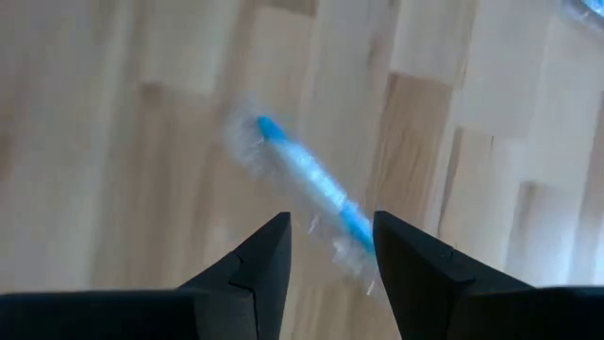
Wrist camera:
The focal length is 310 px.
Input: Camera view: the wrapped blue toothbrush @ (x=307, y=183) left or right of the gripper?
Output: left
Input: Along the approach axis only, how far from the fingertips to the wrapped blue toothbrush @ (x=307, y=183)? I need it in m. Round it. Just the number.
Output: 0.05
